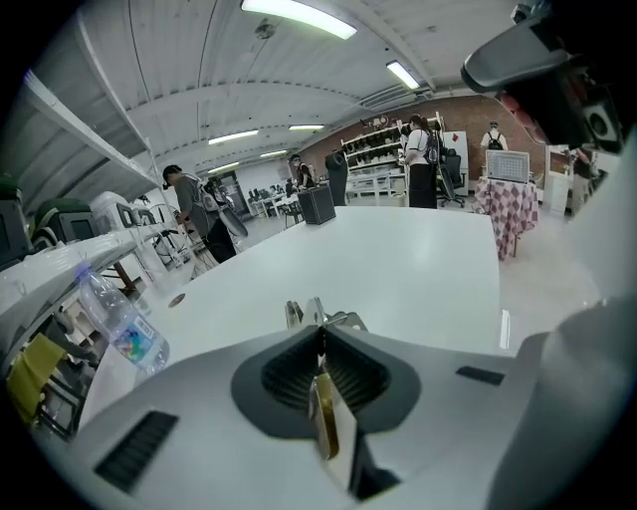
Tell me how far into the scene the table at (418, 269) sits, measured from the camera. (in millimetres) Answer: That's 212 mm.
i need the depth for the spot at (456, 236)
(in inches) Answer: The spot at (456, 236) sits about 9.8 in away.
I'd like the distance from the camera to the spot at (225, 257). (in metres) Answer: Close to 1.571 m.
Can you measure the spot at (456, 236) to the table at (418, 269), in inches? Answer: roughly 5.8 in
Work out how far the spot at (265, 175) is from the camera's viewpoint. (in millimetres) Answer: That's 4577 mm.
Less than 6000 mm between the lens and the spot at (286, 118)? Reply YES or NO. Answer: YES
